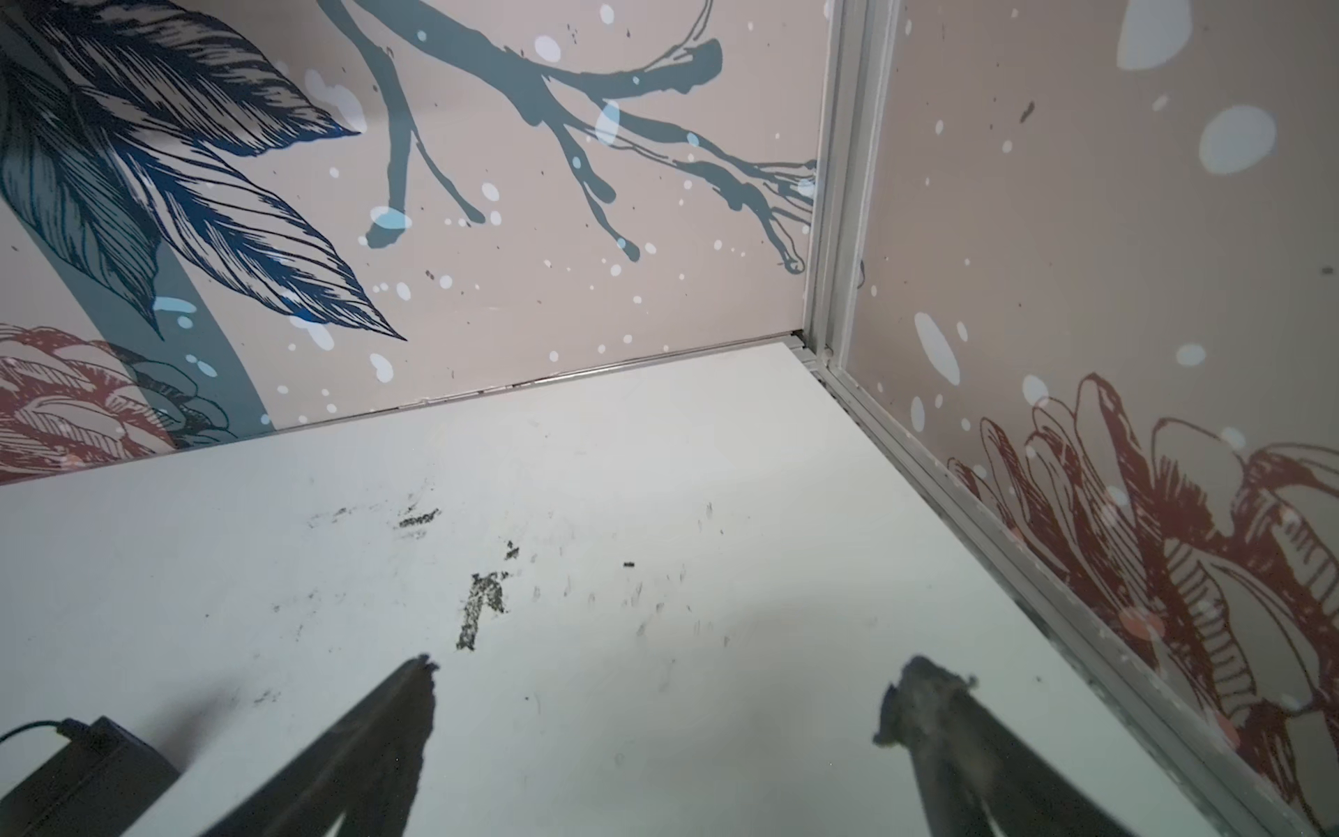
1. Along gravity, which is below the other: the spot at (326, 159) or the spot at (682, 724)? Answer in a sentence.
The spot at (682, 724) is lower.
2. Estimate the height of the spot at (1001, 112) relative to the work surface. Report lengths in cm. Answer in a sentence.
It's 19.3 centimeters up.
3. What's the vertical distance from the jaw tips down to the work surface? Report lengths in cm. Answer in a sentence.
The drop is 13.7 centimeters.
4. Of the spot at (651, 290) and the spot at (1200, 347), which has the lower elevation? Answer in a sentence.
The spot at (651, 290) is lower.
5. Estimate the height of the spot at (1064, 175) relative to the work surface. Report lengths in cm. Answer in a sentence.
Its height is 16.8 centimeters.
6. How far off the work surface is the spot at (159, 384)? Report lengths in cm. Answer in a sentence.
Its height is 4.1 centimeters.
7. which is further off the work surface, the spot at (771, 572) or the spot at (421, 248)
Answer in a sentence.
It's the spot at (421, 248).
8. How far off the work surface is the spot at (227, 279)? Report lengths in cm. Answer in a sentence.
It's 11.6 centimeters up.
